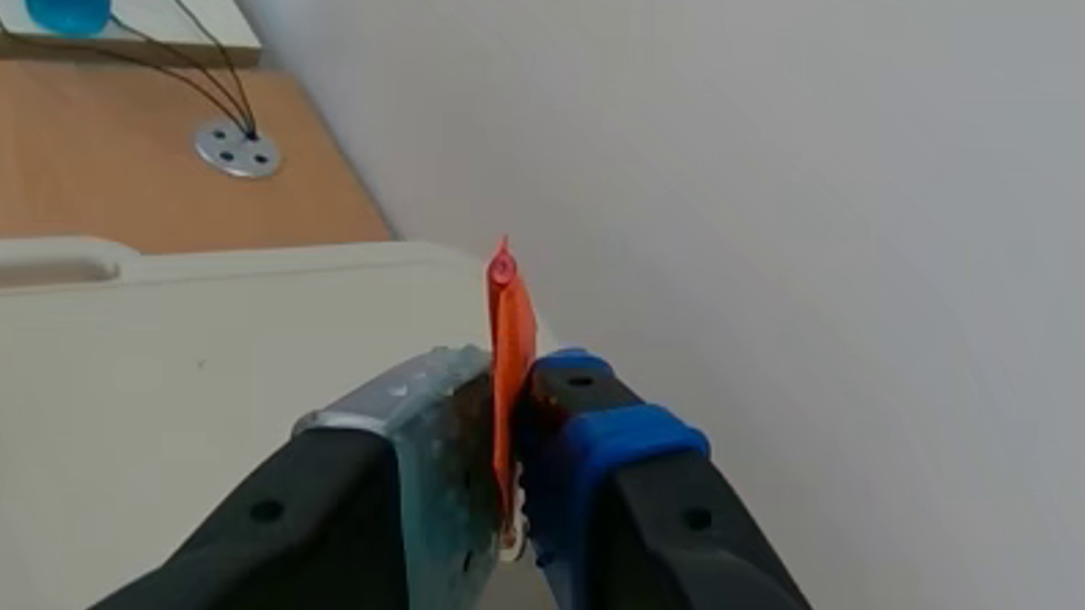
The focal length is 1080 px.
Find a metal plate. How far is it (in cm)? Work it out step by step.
Pixel: (226, 147)
Endpoints: (196, 133), (277, 166)
Size in pixels = sqrt((277 - 196)**2 + (166 - 133)**2) = 87 px
Actual size ~ 7.5 cm
Depth = focal length * actual size / size in pixels = 1080 * 7.5 / 87 = 93.1 cm
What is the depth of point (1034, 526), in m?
0.56
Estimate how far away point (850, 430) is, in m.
0.64
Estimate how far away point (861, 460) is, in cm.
63.9
